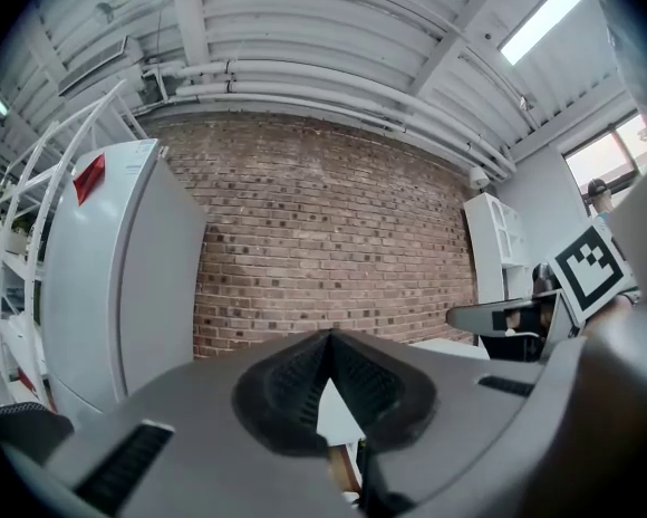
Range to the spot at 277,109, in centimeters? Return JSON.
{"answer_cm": 108.6}

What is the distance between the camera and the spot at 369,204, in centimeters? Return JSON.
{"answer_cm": 112.4}

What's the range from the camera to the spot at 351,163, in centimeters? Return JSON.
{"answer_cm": 115.8}

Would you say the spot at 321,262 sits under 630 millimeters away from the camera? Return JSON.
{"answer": false}

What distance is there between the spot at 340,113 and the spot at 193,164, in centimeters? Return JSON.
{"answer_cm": 118.4}

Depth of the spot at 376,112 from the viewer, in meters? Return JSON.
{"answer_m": 1.055}

